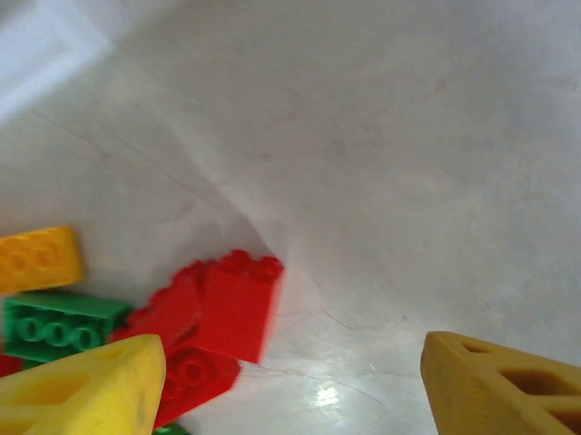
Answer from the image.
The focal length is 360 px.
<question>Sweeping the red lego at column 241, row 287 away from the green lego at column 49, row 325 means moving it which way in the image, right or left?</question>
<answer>Right</answer>
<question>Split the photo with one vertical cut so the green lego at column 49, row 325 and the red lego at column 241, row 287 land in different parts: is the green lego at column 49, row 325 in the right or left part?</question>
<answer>Left</answer>
